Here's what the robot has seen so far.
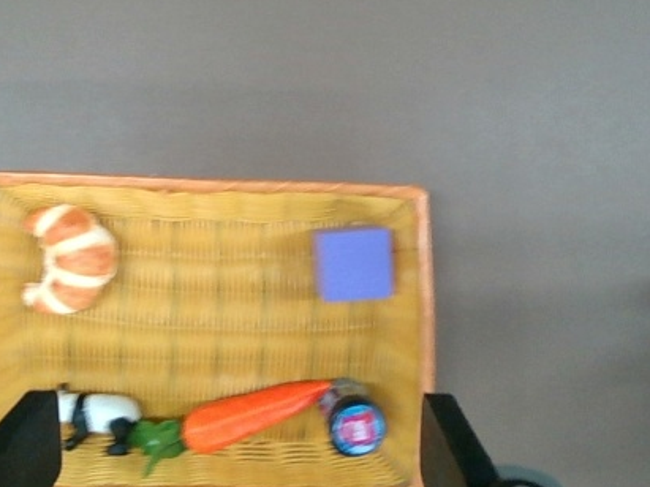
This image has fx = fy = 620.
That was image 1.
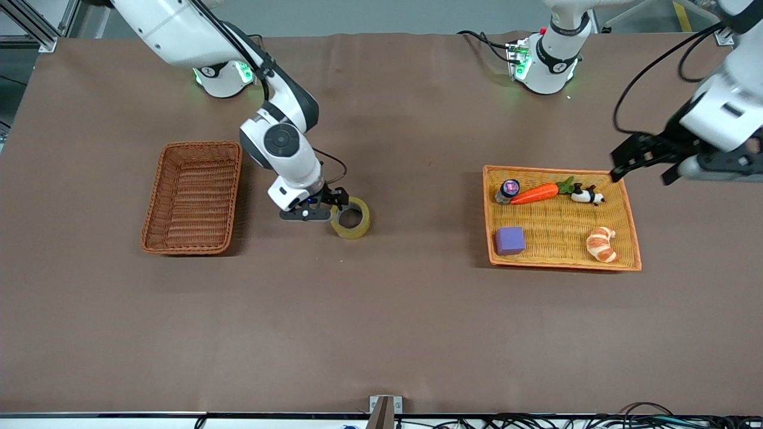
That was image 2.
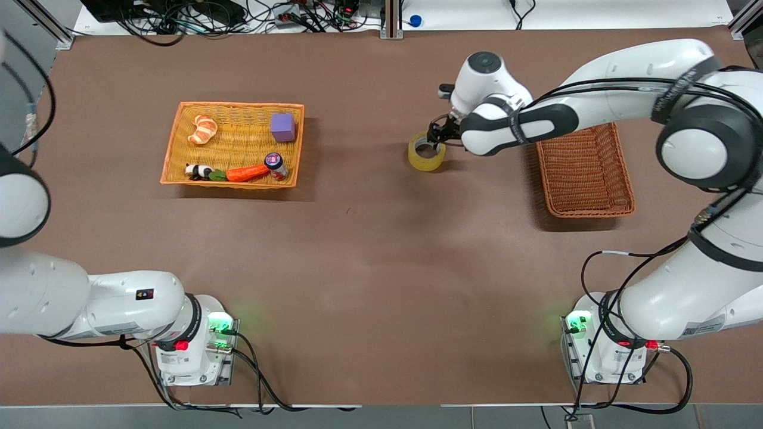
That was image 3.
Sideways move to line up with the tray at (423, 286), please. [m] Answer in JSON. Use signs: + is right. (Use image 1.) {"right_m": 0.137}
